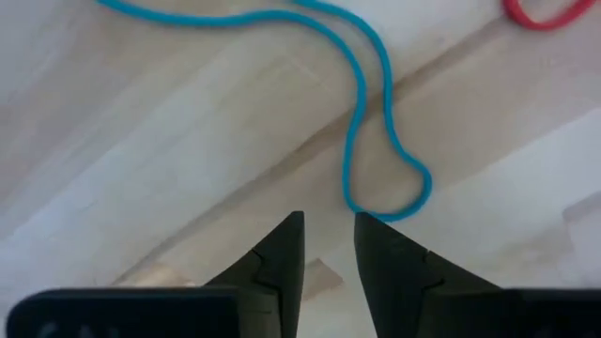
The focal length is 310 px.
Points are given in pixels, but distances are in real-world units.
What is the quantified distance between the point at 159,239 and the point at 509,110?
14.3 centimetres

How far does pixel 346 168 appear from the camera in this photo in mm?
113

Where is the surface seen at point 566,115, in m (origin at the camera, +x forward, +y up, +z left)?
(0.109, 0.021, -0.096)

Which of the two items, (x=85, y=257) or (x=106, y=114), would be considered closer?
(x=106, y=114)

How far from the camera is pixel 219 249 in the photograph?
0.429ft

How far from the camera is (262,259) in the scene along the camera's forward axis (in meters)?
0.07

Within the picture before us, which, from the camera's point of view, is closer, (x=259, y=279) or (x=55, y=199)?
(x=259, y=279)

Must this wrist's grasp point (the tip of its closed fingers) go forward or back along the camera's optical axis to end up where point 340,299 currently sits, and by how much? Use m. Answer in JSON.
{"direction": "forward", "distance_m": 0.047}

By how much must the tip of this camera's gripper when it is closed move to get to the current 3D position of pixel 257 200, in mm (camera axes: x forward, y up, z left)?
(9, 8, 28)

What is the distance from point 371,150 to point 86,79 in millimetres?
94

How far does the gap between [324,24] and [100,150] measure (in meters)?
0.08

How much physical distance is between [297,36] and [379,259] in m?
0.07

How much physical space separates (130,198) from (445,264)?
107 millimetres

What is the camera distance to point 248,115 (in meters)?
0.10

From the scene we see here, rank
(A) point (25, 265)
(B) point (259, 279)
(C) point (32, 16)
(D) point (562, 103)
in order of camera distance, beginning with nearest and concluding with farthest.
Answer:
(B) point (259, 279) < (C) point (32, 16) < (D) point (562, 103) < (A) point (25, 265)

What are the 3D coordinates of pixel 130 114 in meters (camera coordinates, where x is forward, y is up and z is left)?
(0.096, 0.019, 0.055)

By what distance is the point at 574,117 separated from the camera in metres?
0.11

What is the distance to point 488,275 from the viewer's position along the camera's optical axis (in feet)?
0.51

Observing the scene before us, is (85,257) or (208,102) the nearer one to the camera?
(208,102)

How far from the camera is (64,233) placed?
12.0cm

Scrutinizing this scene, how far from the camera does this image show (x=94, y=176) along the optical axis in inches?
4.23

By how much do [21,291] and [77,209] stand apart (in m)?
0.06

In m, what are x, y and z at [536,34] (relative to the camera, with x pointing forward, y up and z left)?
(0.093, 0.043, -0.072)

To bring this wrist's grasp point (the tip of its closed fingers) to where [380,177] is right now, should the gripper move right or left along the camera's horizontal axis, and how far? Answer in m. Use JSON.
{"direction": "right", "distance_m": 0.020}

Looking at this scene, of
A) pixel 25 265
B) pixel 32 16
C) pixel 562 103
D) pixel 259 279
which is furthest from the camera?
pixel 25 265

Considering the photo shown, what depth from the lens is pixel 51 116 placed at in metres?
0.10

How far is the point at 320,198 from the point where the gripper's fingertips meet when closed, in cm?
1.4
